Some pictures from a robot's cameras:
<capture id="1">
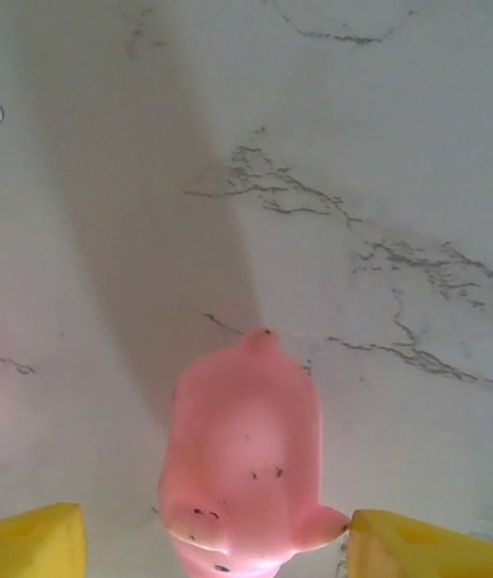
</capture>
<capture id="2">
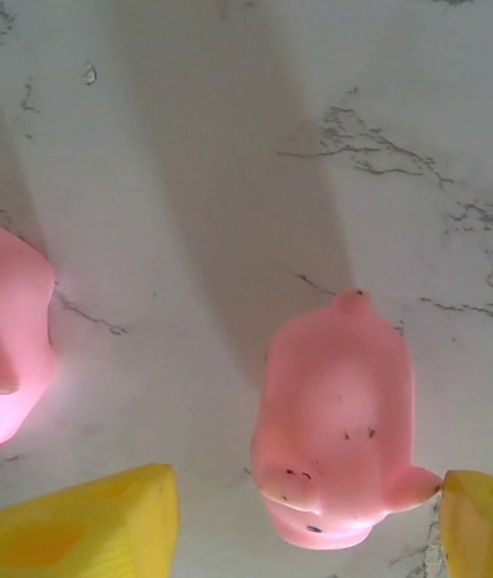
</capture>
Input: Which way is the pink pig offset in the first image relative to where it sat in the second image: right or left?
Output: left
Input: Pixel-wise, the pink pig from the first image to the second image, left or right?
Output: right
